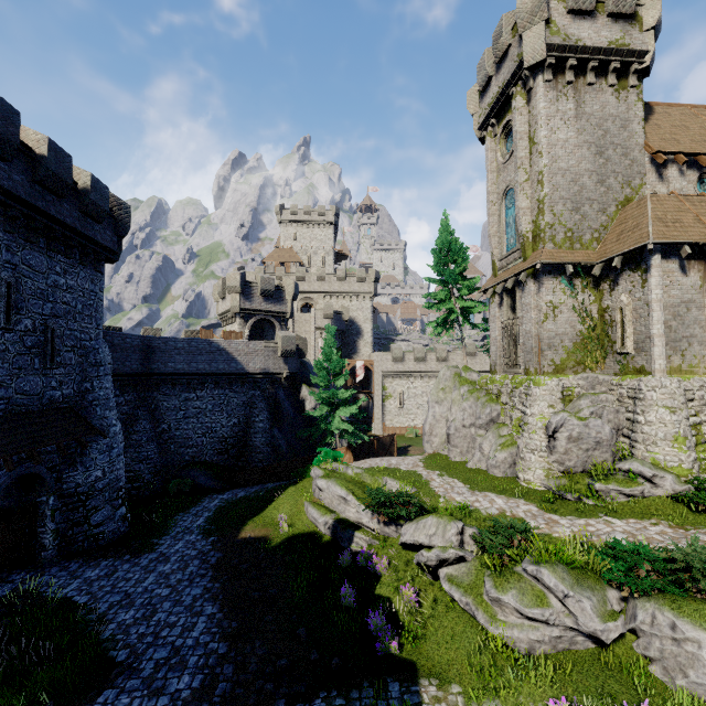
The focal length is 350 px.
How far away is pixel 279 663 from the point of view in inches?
376

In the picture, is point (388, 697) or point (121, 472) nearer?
point (388, 697)

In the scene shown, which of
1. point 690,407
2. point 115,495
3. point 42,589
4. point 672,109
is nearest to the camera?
point 42,589

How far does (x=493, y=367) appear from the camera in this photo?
22828 millimetres

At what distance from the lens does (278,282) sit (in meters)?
36.9

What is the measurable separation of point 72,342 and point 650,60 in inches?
1267

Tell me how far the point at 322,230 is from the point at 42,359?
56983 mm

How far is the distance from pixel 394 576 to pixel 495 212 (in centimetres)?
2130

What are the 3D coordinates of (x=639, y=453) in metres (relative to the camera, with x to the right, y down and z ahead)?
(11.63, 4.10, 14.34)

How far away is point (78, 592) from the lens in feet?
42.1

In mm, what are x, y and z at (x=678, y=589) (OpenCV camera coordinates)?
(7763, 5635, 8406)

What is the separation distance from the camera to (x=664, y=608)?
8.15 meters

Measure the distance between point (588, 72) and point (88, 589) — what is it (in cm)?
3288

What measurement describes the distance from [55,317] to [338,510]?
49.7ft

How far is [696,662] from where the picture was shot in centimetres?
741

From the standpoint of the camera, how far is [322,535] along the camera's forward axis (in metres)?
16.5

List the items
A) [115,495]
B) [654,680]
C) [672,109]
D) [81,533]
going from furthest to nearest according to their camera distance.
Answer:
[672,109] > [115,495] > [81,533] > [654,680]

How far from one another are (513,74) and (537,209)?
8111 millimetres

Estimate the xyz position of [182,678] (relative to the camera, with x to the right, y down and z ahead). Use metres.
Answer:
(-4.40, 8.42, 9.12)

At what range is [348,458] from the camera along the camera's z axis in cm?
2588

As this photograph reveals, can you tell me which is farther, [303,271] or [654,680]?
[303,271]

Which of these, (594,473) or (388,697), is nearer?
(388,697)

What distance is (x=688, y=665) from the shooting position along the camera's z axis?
749 cm
